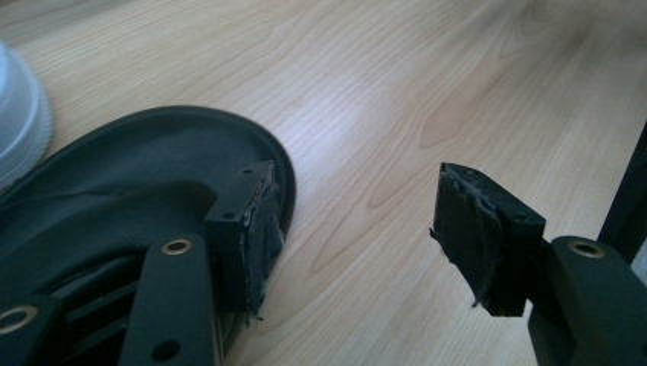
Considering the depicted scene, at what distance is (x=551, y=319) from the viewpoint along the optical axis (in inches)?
2.61

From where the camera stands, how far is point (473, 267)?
0.09m

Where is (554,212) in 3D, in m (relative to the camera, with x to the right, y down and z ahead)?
(0.155, 0.020, 0.218)

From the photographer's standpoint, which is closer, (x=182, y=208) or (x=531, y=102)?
(x=182, y=208)

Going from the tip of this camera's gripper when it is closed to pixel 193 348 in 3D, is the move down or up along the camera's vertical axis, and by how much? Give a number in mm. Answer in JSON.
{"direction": "down", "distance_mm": 17}

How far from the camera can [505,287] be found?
76mm

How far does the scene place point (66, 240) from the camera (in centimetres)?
9.8

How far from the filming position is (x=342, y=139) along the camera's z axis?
0.20 metres

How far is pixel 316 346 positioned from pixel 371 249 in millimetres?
56

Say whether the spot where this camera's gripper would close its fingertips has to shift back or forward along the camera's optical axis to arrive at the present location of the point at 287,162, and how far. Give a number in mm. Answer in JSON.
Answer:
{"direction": "forward", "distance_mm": 66}

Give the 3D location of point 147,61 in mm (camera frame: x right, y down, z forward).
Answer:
(-104, -72, 196)

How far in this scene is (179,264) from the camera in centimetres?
6.4

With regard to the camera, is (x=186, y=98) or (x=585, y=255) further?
(x=186, y=98)

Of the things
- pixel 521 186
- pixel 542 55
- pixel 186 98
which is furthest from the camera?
pixel 542 55

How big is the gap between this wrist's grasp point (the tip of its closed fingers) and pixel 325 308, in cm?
7.4

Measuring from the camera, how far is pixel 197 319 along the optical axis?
0.05m

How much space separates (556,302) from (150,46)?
0.23 meters

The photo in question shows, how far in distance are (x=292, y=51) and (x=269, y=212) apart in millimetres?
160

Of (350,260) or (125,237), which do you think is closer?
(125,237)

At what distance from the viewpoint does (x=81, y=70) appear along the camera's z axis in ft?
0.60

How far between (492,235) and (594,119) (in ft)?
0.89

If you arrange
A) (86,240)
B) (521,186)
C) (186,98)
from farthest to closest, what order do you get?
(521,186), (186,98), (86,240)

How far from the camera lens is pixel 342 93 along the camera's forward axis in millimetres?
218

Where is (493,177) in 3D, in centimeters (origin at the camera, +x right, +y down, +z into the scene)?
(11.4, -0.3, 21.8)

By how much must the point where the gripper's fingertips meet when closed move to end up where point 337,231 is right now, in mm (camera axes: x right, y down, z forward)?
(-2, 20, 67)

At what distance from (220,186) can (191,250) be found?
4.08 inches
